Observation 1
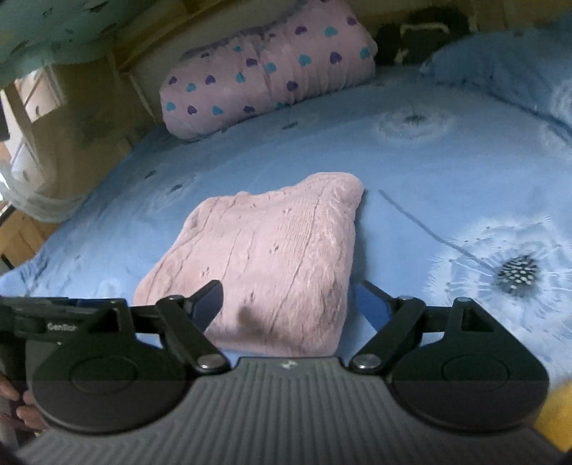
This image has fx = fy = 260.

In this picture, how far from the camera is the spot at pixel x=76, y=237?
76.6 cm or so.
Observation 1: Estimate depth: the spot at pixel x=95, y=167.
About 115.3 cm from the camera.
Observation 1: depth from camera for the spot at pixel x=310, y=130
That's 63.3 cm.
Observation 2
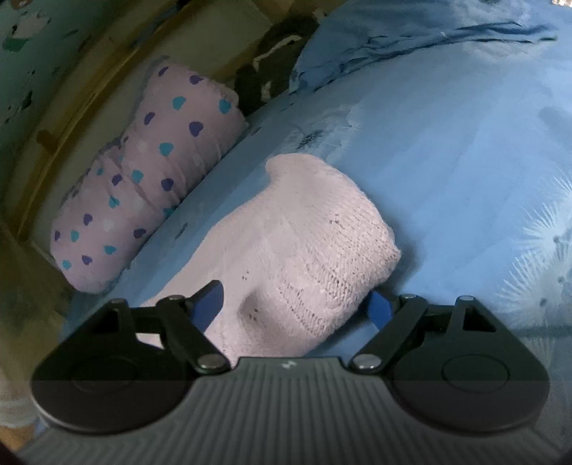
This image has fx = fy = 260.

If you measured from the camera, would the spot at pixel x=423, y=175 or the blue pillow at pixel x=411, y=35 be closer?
The spot at pixel x=423, y=175 is nearer.
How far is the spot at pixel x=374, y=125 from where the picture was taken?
I'd estimate 26.3 cm.
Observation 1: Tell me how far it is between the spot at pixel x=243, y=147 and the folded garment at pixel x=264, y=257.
Estimated: 57.3 cm.
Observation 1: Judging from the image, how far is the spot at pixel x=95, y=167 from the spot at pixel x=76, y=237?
57.9 cm
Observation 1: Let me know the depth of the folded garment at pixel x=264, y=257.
Depth: 20.5 cm.
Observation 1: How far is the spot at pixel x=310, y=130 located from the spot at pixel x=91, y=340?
My estimate is 64.3 cm.
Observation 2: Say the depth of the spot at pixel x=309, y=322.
12.3 cm.
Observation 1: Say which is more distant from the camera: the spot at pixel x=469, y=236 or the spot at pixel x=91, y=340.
My answer is the spot at pixel x=469, y=236.
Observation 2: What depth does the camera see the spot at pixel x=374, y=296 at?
Its depth is about 11.0 cm.
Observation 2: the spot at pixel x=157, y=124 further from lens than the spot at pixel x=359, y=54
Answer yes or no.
yes
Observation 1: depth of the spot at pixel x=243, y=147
Approximately 71.7 cm.
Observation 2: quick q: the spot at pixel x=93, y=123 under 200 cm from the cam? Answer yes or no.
yes
